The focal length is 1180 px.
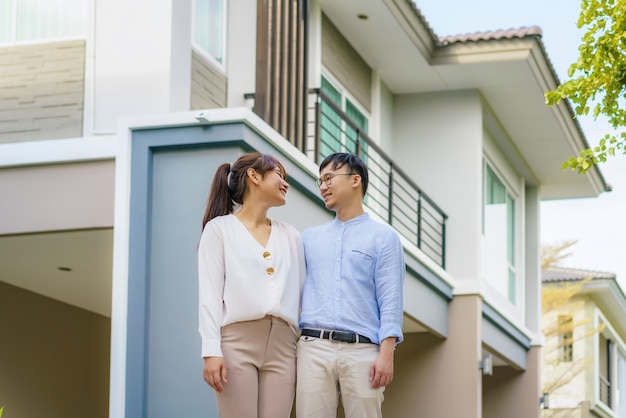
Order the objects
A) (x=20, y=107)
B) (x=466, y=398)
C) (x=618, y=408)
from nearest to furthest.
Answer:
(x=20, y=107)
(x=466, y=398)
(x=618, y=408)

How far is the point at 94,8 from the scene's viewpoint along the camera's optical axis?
8852 mm

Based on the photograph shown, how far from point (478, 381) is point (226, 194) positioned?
8.61 m

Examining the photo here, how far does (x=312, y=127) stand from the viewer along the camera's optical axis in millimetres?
11672

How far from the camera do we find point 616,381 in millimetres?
30312

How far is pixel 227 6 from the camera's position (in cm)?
1030

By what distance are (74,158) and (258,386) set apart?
392 cm

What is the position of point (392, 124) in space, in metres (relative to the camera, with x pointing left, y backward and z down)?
(-1.02, -15.19, -1.09)

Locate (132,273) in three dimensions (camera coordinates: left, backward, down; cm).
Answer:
(121, -791, 43)

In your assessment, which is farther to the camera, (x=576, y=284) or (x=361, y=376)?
(x=576, y=284)

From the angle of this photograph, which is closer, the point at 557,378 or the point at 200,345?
the point at 200,345

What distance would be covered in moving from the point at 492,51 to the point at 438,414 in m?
4.24

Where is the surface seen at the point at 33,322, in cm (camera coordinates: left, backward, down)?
(258, -1091, 105)

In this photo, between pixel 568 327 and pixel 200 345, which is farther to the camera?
pixel 568 327

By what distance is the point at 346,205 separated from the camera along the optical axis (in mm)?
5391

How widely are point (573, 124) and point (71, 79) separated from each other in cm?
890

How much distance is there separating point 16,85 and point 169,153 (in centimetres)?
181

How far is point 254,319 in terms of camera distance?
5.01m

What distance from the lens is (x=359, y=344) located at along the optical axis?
510cm

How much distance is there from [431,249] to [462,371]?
5.00ft

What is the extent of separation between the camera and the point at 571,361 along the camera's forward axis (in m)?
26.3

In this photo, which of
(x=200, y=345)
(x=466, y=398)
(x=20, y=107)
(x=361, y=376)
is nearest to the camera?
(x=361, y=376)

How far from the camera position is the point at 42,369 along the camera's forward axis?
11.1 m
